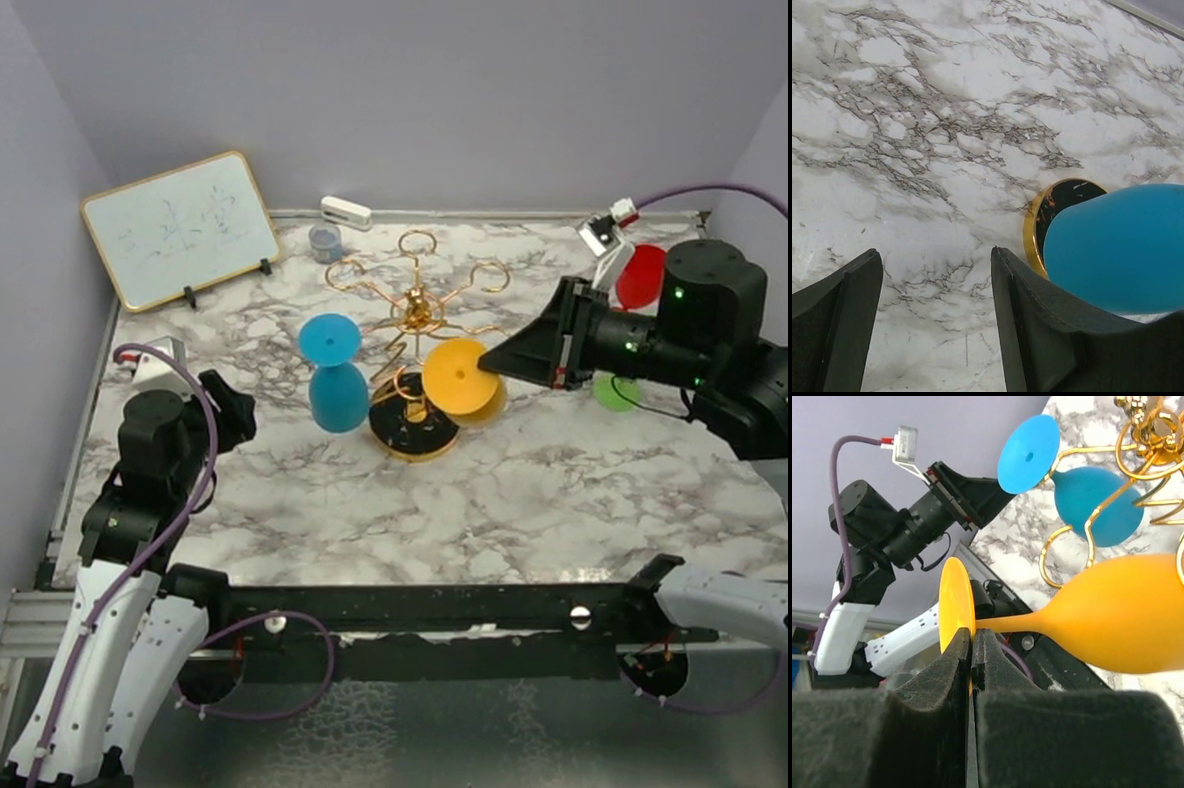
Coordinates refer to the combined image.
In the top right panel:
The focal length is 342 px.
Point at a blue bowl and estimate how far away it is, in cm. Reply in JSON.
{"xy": [1141, 248], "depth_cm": 18.5}
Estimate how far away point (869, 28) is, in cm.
38.9
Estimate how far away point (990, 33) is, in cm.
45.8
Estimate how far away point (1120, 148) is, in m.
0.499
